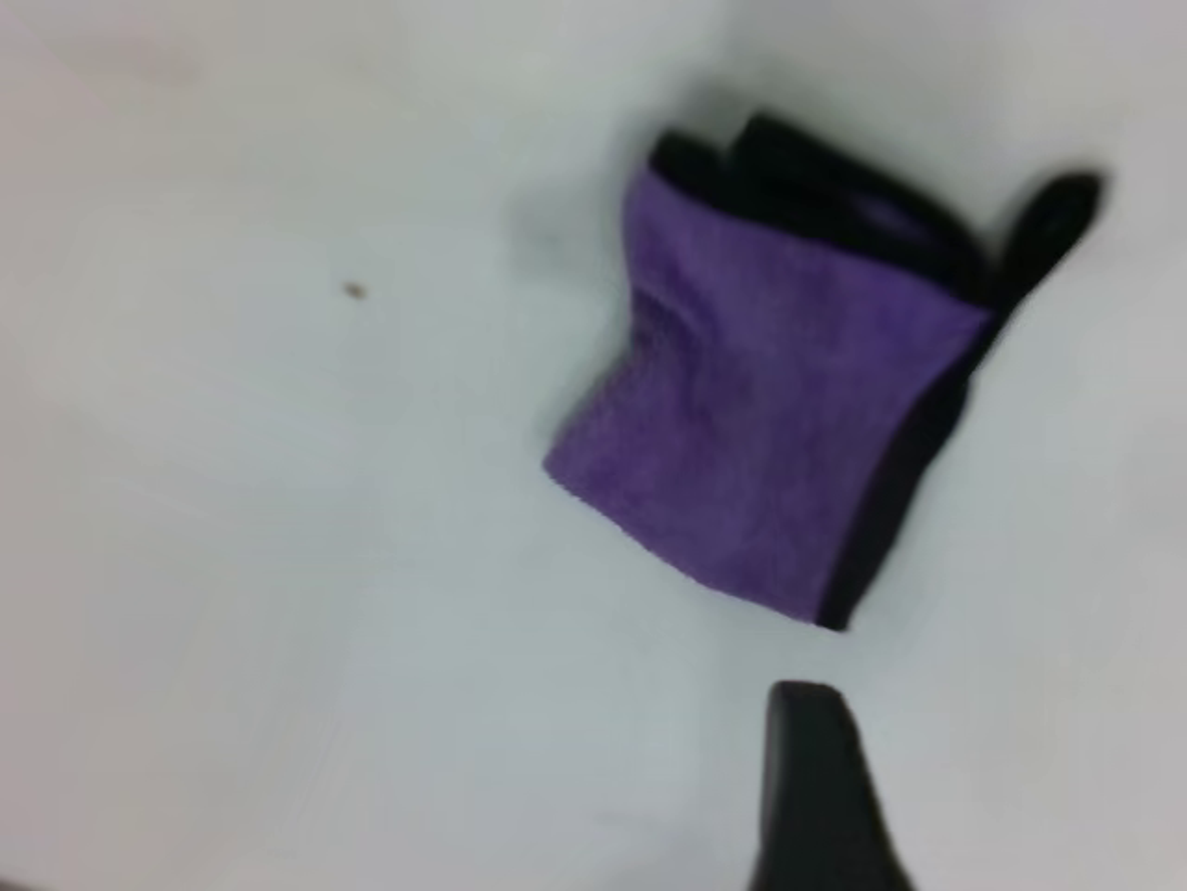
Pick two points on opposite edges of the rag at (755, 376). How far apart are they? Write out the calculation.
Actual size: about 13.2 cm
Edge pixels: (650, 551), (880, 171)
Apparent size = sqrt((880 - 650)^2 + (551 - 171)^2) = 444 px
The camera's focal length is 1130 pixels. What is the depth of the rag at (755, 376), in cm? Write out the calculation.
Distance = focal length * actual size / apparent size = 1130 * 13.2 / 444 = 33.6 cm
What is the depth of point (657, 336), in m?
0.33
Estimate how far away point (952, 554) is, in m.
0.36
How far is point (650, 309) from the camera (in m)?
0.33
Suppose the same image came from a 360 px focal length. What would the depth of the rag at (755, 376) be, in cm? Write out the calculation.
Distance = focal length * actual size / apparent size = 360 * 13.2 / 444 = 10.7 cm
